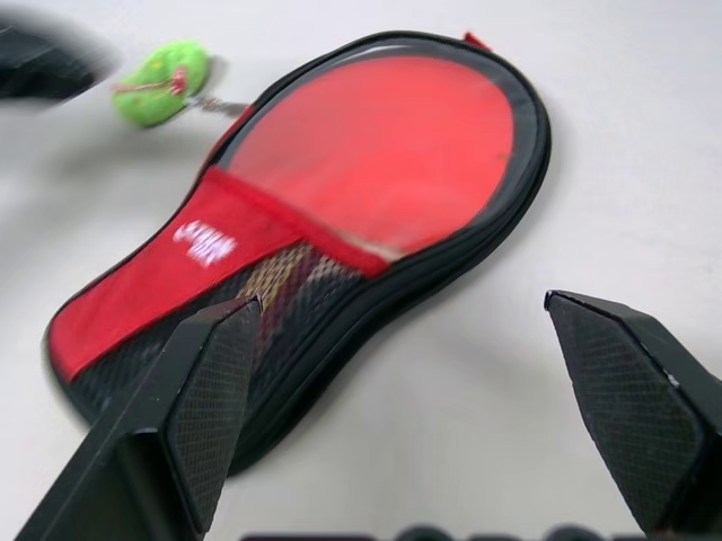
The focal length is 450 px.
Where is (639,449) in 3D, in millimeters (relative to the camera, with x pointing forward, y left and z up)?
(72, -46, -29)

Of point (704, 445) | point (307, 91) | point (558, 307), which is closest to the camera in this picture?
point (704, 445)

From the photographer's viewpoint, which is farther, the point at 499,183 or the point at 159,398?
the point at 499,183

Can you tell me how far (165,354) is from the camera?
0.071 meters

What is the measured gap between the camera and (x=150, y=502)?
0.061 meters

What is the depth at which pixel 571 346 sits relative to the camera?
0.315 feet

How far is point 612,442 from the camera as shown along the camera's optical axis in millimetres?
80

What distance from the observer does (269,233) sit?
205mm

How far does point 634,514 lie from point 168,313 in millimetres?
180

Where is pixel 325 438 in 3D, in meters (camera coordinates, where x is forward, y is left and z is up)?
(0.182, 0.012, -0.069)

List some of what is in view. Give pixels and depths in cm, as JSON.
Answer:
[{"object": "paddle", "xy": [280, 274], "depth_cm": 19.3}, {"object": "small green charm", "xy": [159, 85], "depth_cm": 30.8}]

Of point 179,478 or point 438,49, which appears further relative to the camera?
point 438,49

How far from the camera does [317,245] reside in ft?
0.642

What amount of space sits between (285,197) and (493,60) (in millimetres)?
138

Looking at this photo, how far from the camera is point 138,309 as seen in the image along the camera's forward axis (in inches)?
8.00

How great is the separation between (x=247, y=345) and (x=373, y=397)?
105mm

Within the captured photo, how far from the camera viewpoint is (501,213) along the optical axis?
0.193 meters

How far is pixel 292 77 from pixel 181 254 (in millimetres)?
137
